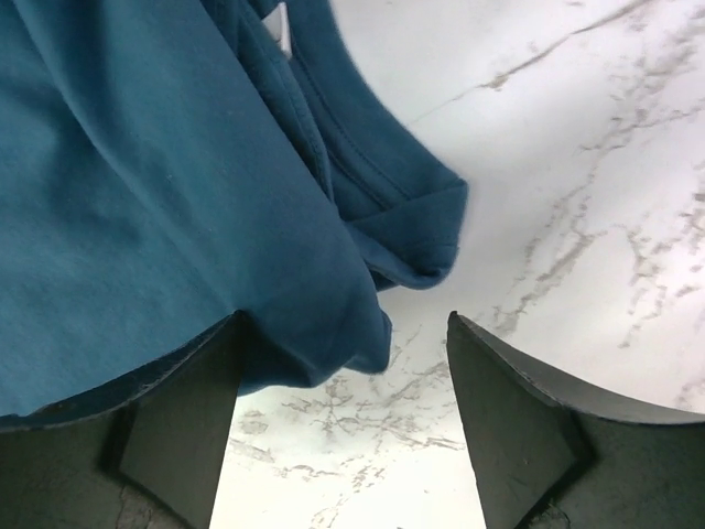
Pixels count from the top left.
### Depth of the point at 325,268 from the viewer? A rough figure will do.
Roughly 14 cm from the viewpoint.

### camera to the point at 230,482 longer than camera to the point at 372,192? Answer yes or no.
Yes.

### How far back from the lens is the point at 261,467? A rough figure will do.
The camera is 20 cm from the point at 261,467.

